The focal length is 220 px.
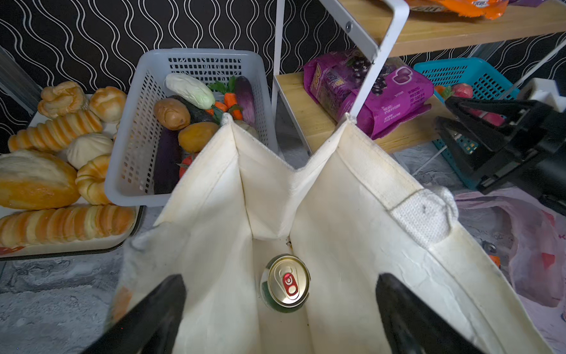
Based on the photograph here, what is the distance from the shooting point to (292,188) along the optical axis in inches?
6.90

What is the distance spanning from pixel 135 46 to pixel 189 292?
1.703ft

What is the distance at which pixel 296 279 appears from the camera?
0.929ft

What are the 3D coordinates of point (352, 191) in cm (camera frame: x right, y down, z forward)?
(6.3, 1.1, 19.7)

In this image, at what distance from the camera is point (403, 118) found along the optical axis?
32.4 cm

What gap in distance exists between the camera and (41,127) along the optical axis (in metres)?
0.407

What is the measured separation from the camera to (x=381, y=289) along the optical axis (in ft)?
0.313

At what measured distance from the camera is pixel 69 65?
0.451m

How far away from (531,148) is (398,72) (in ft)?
0.563

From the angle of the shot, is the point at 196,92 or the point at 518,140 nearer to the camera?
the point at 518,140

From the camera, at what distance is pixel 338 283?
30.3 cm

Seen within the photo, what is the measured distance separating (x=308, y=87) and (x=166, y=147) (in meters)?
0.293

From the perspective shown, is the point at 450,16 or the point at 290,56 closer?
the point at 450,16

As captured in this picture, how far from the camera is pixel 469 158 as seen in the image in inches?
10.77

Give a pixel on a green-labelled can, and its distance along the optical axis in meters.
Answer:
(288, 280), 0.280 meters

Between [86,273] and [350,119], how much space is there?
0.452m

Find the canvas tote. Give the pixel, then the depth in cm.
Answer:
[345,201], 21.3 cm

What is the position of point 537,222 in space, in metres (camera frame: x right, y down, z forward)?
(0.567, 0.093, 0.488)
